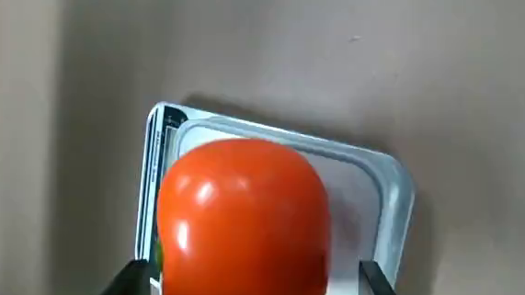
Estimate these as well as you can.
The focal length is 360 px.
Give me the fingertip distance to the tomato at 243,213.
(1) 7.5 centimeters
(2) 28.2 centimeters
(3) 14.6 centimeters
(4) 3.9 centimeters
(4)
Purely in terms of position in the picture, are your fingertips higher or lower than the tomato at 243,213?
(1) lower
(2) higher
(1)
